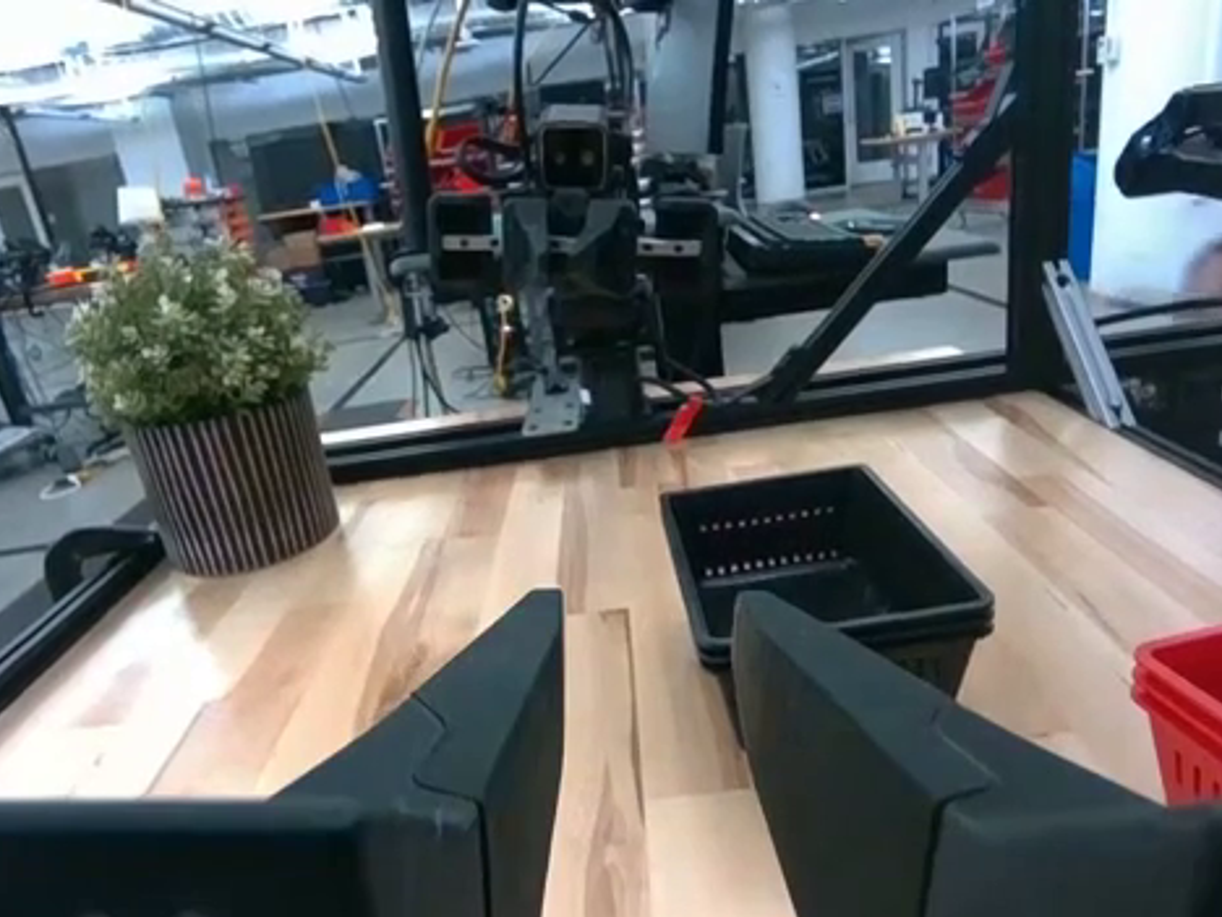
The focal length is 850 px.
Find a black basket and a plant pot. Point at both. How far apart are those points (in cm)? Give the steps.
Black basket: pixel (808, 536), depth ≈ 44.9 cm
Plant pot: pixel (233, 468), depth ≈ 54.9 cm
Offset across the image ≈ 34.8 cm
Depth offset = 54.9 - 44.9 = 10.0 cm
Total distance = √(offset across the image² + depth offset²) = √(34.8² + 10.0²) = 36.2 cm
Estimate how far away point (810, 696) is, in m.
0.08
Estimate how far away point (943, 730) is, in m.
0.07
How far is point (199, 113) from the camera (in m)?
3.96
